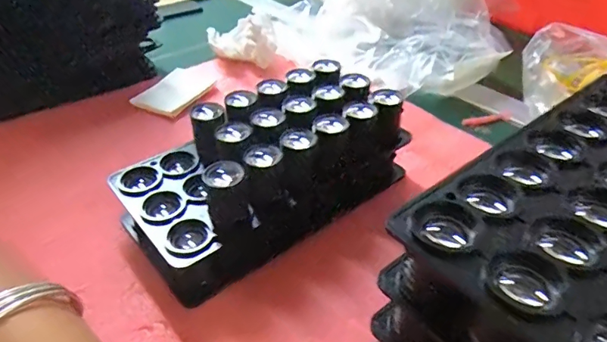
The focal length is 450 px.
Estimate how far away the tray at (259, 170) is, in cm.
30.1
